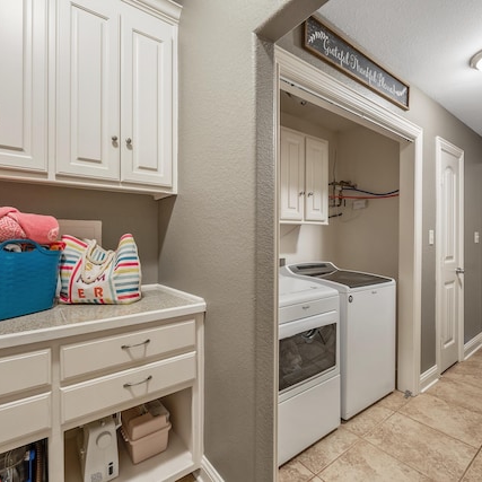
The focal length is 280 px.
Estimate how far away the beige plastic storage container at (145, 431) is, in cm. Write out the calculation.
Opposite edges: (137, 406), (157, 454)
True size ≈ 25.6 cm
Size in pixels = √((157 - 137)² + (454 - 406)²) = 52 px
Depth = focal length · true size / size in pixels = 280 · 25.6 / 52 = 137.8 cm
